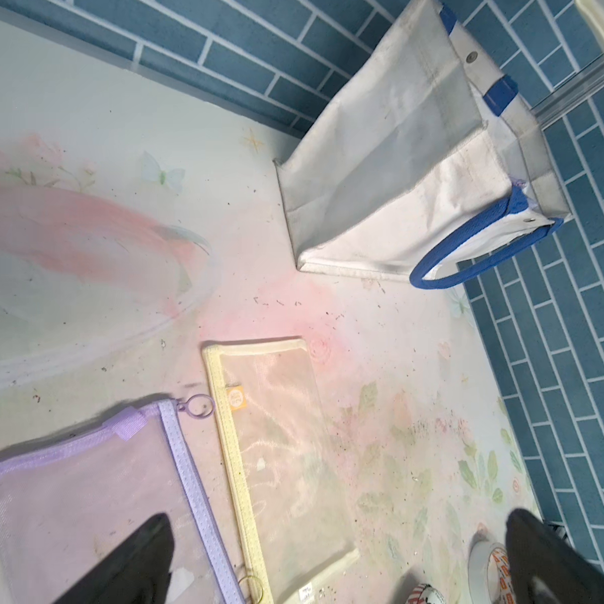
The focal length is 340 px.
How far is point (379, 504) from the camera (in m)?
0.399
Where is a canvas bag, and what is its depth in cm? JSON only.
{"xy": [419, 177], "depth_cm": 32.3}
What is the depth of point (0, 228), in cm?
24.7
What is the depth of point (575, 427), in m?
0.666
